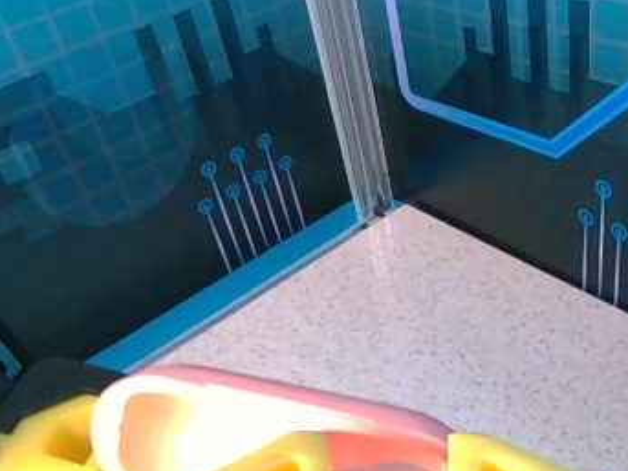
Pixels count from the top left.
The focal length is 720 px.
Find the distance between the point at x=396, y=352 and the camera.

About 0.693 meters from the camera.

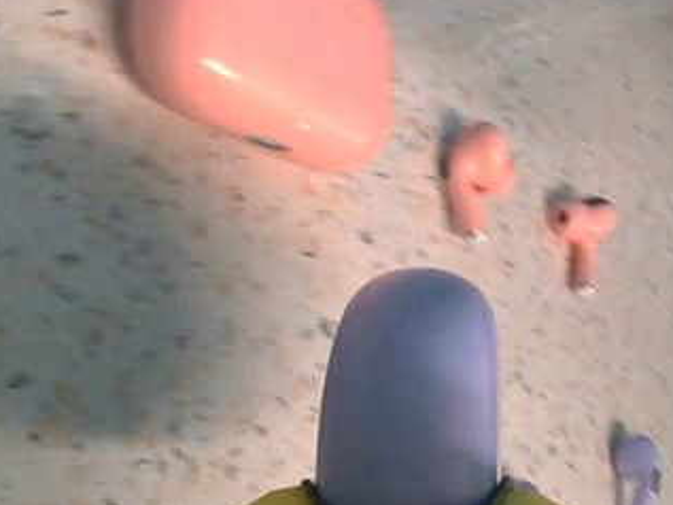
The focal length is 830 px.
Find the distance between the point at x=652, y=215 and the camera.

About 0.331 meters from the camera.

